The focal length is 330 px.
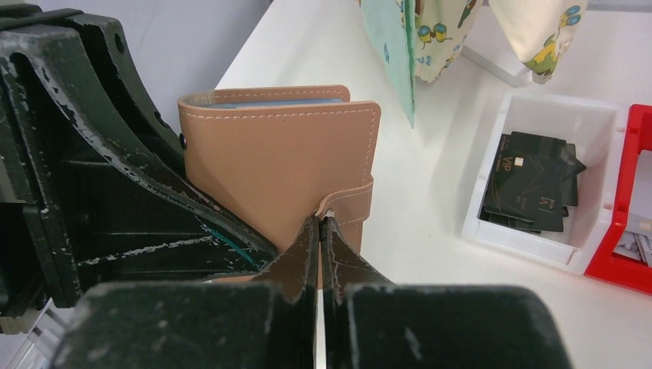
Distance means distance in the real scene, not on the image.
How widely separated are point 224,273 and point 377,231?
313mm

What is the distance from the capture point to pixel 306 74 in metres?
0.603

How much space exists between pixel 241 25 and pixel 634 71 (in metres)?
0.686

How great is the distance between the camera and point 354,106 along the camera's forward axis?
0.417ft

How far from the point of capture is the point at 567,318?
0.343 metres

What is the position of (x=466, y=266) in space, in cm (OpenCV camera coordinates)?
(16.8, 9.6, 39.2)

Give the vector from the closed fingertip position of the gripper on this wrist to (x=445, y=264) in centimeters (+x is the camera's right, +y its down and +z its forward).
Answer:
(14.7, 7.9, 24.9)

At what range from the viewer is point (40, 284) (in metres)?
0.117

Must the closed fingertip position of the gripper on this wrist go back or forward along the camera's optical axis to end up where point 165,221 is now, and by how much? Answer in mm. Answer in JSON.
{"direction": "back", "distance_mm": 20}

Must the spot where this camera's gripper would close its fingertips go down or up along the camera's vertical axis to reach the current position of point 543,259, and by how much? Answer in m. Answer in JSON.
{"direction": "down", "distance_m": 0.061}

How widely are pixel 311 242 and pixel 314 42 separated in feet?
1.966

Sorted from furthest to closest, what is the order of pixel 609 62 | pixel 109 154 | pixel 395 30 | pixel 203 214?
pixel 609 62
pixel 395 30
pixel 203 214
pixel 109 154

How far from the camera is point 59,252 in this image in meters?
0.110

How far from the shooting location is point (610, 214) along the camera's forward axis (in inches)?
12.01

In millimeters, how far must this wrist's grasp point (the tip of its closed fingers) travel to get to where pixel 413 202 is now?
318

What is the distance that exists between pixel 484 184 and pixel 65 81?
35.4 cm

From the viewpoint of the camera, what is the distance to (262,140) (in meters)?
0.125

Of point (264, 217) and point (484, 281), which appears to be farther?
point (484, 281)

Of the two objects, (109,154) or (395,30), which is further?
(395,30)

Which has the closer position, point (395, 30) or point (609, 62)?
point (395, 30)

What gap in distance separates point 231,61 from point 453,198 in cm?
55.5

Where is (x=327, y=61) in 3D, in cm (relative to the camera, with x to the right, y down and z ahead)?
(0.5, -22.6, 60.3)

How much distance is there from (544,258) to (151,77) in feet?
2.104

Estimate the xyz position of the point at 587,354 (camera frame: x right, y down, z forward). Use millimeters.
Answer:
(260, 167, 326)

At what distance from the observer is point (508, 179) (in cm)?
39.7

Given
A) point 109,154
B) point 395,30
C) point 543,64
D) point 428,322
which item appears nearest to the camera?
point 428,322

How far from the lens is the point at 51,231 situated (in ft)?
0.349
